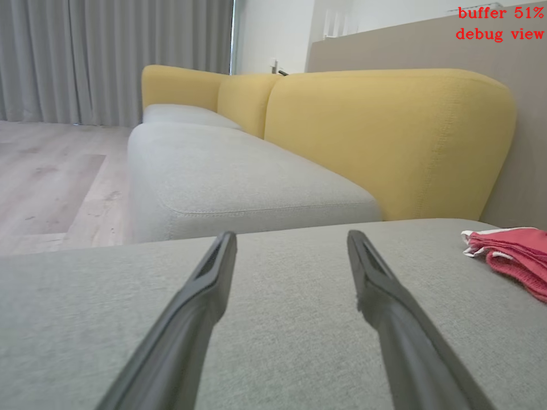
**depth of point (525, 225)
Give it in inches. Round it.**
28 in.

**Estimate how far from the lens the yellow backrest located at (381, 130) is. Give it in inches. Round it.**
The camera is 31 in from the yellow backrest located at (381, 130).

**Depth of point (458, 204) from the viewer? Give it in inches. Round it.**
Depth: 28 in.

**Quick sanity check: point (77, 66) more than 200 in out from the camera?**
no

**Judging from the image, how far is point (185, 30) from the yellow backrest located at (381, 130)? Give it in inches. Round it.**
Close to 126 in.

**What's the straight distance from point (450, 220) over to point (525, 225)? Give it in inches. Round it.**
Close to 15 in.

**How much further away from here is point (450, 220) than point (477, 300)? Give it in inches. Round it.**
Just about 12 in.

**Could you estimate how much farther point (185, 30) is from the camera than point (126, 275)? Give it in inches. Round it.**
The gap is 115 in.

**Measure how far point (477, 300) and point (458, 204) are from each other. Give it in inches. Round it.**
Estimated: 22 in.

